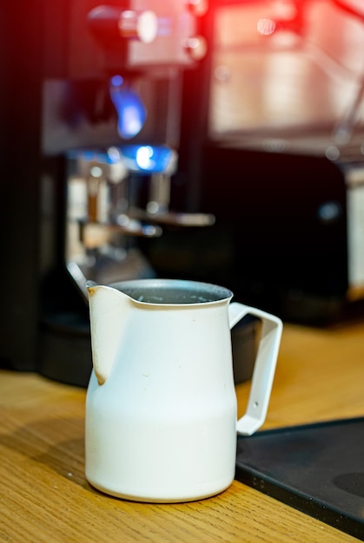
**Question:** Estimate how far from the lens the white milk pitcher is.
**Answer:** Approximately 67.8 centimetres

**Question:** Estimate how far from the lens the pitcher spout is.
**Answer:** Approximately 68.0 centimetres

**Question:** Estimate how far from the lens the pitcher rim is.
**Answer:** Approximately 72.4 centimetres

